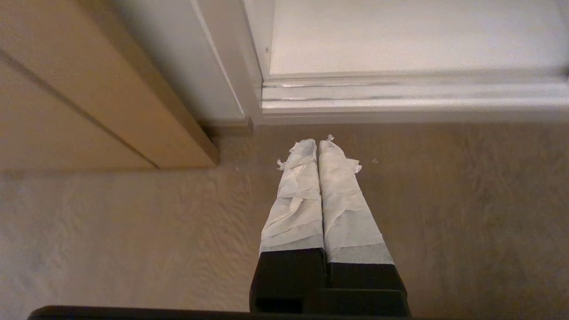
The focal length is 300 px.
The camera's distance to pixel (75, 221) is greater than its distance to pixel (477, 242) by 10.8cm.
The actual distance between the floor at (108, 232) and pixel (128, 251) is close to 7.5cm.
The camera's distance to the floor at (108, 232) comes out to 71.8cm.
